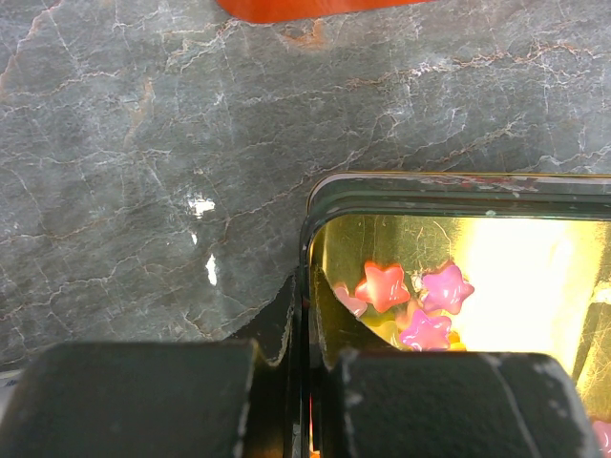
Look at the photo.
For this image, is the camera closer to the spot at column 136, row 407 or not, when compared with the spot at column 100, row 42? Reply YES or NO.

YES

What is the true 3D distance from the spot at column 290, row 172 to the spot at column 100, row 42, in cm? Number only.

9.2

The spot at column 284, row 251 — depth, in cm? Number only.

17.4

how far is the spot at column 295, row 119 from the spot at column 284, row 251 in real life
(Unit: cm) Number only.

6.0

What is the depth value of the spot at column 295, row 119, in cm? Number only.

16.6

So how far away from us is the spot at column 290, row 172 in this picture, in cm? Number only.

16.9

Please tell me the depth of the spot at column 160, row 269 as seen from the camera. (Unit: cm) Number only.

16.7

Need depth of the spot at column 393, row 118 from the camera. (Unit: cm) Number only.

17.2

